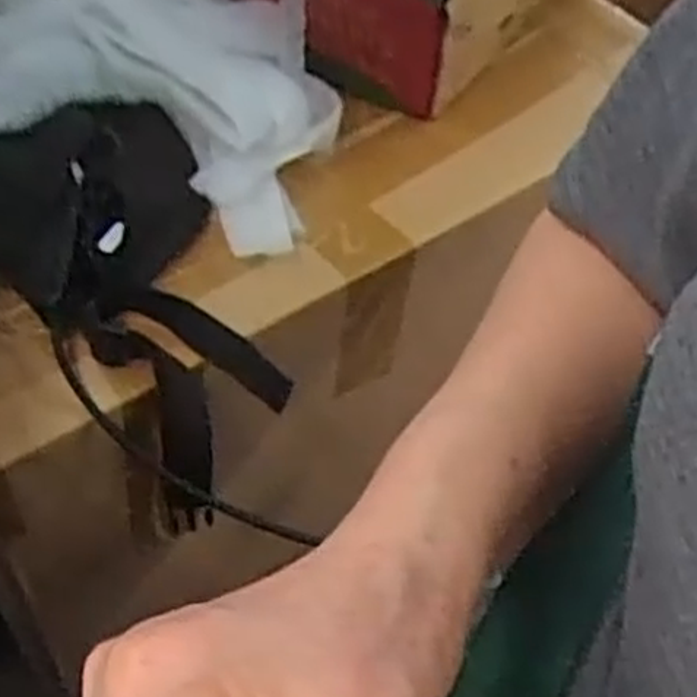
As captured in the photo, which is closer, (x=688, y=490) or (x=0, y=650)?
(x=688, y=490)

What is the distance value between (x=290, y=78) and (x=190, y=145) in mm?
78

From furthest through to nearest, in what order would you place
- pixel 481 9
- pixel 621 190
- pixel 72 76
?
pixel 481 9
pixel 72 76
pixel 621 190

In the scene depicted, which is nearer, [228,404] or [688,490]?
[688,490]

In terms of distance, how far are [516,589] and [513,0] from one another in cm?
53.5

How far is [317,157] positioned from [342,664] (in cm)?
53.1

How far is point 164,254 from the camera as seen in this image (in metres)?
0.625

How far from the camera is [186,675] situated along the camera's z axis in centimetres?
19.8

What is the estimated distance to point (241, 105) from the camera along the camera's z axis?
2.136 ft

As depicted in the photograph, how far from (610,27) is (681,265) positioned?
1.902 feet

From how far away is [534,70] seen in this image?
808mm

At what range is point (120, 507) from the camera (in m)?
0.676

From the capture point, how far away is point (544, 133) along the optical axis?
78.2cm

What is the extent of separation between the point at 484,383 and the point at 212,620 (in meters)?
0.120

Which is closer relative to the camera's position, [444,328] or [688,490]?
[688,490]

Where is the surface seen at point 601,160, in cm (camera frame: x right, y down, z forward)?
(7.6, -5.7, 32.9)

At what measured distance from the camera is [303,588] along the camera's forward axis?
22.2 centimetres

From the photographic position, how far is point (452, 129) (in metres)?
0.744

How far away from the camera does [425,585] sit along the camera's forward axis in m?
0.234

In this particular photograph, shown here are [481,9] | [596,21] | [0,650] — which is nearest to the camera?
[481,9]

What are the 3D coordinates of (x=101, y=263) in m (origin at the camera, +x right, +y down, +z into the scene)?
(-0.142, -0.049, 0.610)

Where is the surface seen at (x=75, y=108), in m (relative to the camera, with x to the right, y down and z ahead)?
(-0.161, -0.141, 0.630)

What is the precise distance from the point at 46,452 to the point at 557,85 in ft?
1.525
